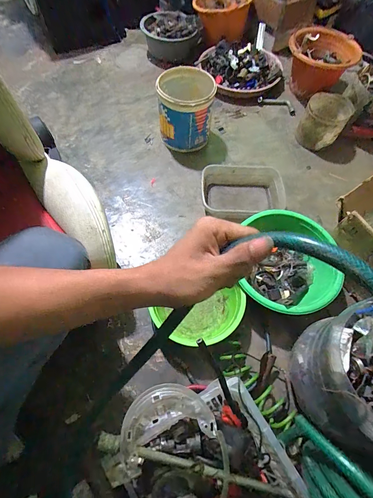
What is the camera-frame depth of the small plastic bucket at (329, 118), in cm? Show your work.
Edge pixels: (341, 94), (303, 147)
Actual span parallel to the image plane ~ 22.5 cm
Span in the image = sqrt((341 - 303)**2 + (147 - 94)**2) = 65 px
Focal length ~ 270 px
Depth = focal length * actual span / span in the image = 270 * 22.5 / 65 = 93.5 cm
